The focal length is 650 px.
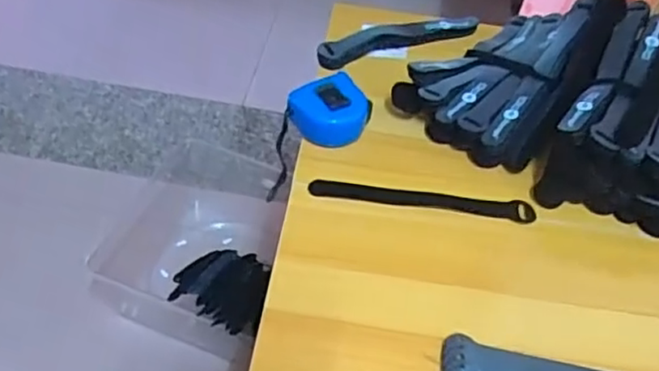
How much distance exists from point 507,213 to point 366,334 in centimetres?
17.9

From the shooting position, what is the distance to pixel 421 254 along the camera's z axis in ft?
1.805

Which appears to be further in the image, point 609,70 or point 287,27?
point 287,27

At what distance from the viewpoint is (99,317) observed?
101.3 cm

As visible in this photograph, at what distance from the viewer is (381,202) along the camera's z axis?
22.78 inches

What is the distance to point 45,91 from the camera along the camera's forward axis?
135.5 cm

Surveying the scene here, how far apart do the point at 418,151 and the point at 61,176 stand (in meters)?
0.801

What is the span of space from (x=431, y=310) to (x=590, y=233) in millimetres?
178

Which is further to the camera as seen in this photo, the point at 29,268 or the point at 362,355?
the point at 29,268

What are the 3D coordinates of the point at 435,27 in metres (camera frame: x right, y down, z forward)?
(0.119, -0.177, 0.731)

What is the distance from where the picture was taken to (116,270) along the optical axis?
106.4 cm

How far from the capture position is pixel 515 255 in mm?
560

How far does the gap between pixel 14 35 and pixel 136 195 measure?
854 millimetres

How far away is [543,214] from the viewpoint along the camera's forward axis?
0.576 metres

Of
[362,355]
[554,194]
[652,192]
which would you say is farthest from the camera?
[554,194]

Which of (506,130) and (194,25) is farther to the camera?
(194,25)

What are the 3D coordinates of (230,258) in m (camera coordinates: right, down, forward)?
(-0.132, 0.097, 0.861)

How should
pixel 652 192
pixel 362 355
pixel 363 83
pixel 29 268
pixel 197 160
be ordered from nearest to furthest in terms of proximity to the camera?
pixel 362 355
pixel 652 192
pixel 363 83
pixel 29 268
pixel 197 160

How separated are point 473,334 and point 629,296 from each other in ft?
0.617

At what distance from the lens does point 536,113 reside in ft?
1.974

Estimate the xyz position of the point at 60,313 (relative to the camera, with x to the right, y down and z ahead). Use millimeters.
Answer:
(-423, 200, 1020)

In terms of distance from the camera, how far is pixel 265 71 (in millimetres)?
1475

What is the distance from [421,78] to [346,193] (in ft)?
0.457
